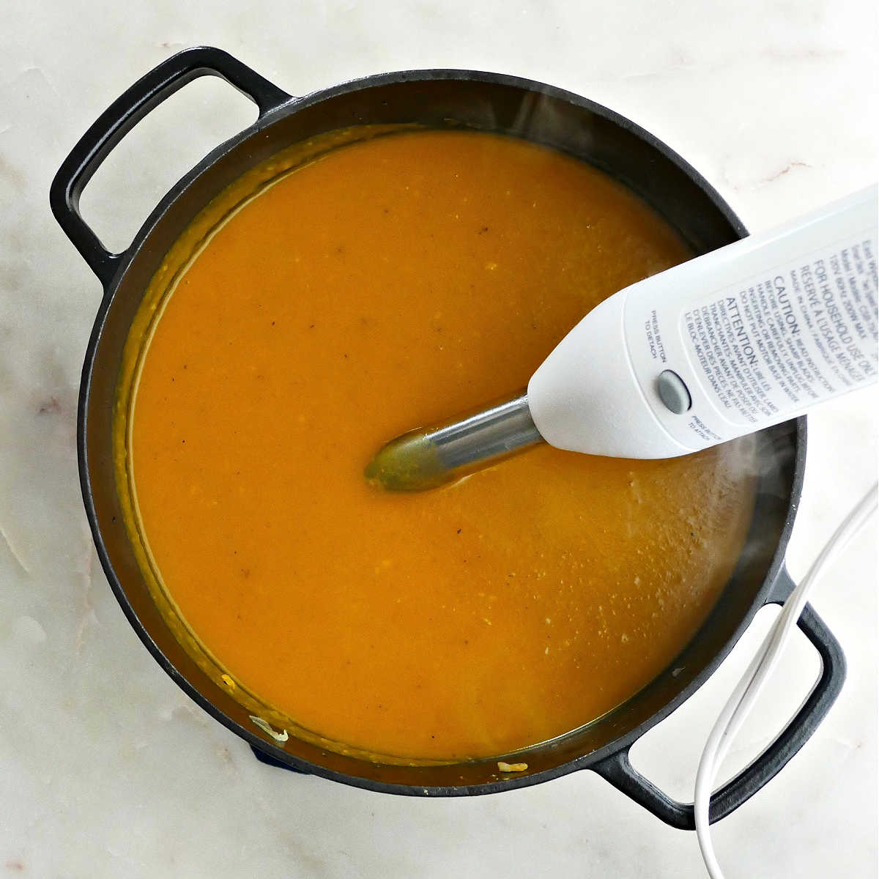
> Judging by the image, how wide do you think the pureed squash soup at (372,366) is, in centimetres? Just the number.
27.4
> Is the immersion blender at (685,354) nearer the camera than the pureed squash soup at (372,366), or is it the reverse?
immersion blender
> Please work out how wide the pot rim at (87,385) is. (Unit: centimetres) Just the number.
29.3
> Quick check: width of the immersion blender at (685,354), in centimetres? Just the number.
6.1
> Estimate the distance from the camera to the black cast iron pot at (431,109). (Unit: centimetres) Just the number.
60.5
